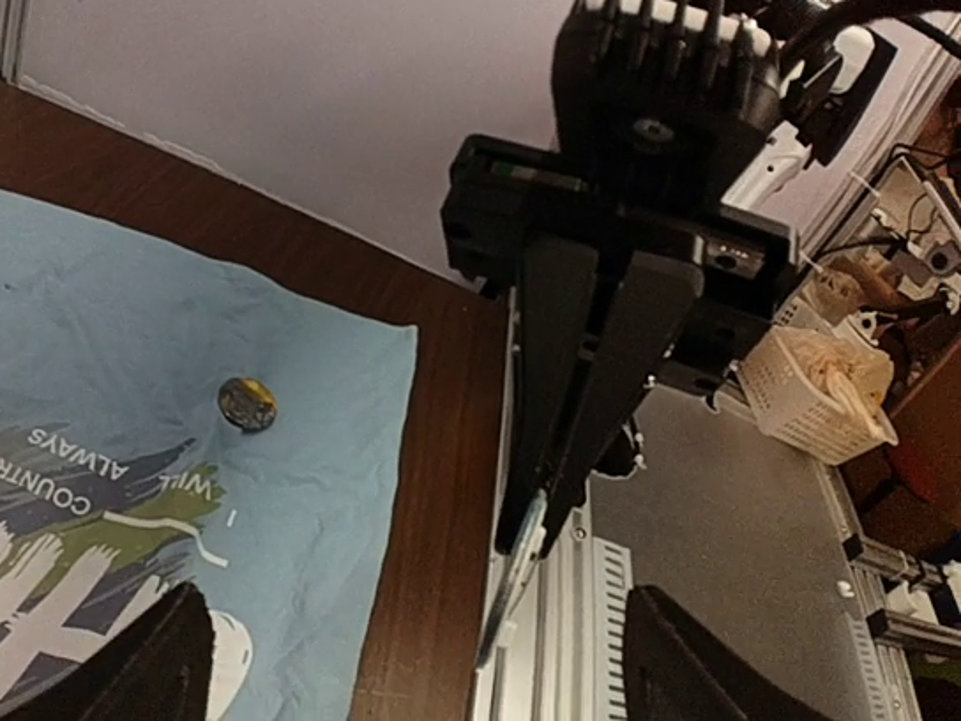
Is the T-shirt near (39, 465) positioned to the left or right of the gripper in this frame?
Left

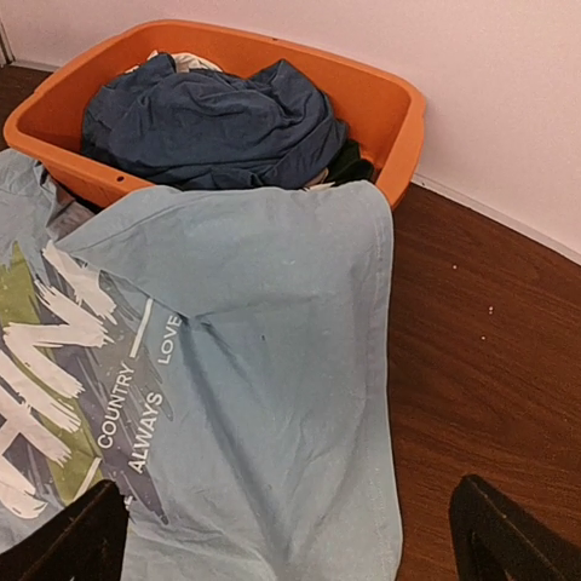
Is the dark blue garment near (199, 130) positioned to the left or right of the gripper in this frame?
Left

